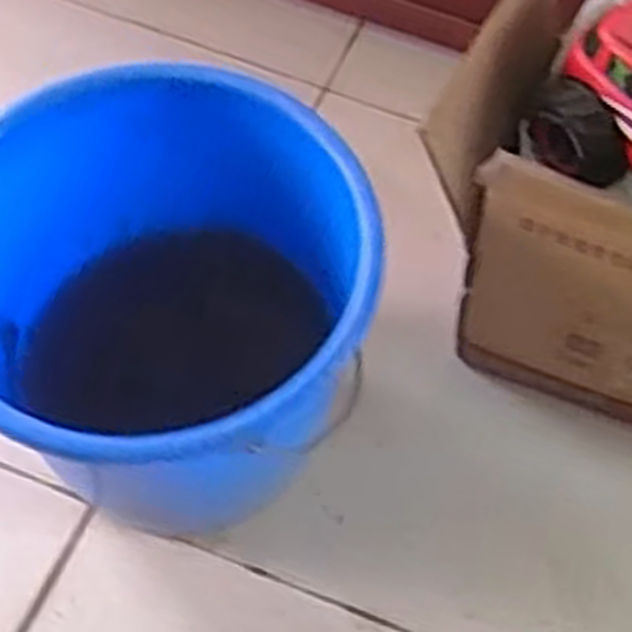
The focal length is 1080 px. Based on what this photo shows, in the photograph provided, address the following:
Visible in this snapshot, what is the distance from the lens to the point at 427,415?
1.173 metres

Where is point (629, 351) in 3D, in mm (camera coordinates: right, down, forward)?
(301, 35, 1021)

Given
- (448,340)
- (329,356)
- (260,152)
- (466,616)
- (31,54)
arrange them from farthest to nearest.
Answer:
(31,54) → (448,340) → (466,616) → (260,152) → (329,356)

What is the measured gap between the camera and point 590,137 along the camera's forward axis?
0.963 metres

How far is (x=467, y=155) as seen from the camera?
0.999 meters

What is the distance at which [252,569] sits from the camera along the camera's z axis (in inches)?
43.17

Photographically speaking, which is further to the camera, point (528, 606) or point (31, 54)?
point (31, 54)

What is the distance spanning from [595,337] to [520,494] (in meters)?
0.198

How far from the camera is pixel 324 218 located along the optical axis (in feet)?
3.207

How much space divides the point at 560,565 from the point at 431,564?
0.130 meters

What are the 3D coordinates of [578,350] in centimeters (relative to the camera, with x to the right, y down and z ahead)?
(26.1, 3.4, 106.1)

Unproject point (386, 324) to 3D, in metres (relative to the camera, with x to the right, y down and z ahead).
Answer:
(0.079, 0.009, 1.211)

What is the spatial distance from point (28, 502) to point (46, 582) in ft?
0.278

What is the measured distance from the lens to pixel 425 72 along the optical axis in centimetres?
133.4

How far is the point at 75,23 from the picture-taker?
145.5 centimetres

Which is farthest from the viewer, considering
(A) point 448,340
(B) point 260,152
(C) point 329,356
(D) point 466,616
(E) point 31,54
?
(E) point 31,54

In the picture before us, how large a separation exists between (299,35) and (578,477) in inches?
26.16

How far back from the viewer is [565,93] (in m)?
0.966

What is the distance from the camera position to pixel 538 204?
0.885 metres

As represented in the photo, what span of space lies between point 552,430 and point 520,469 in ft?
0.191

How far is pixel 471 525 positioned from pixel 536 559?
0.074m

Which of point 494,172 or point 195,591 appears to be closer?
point 494,172
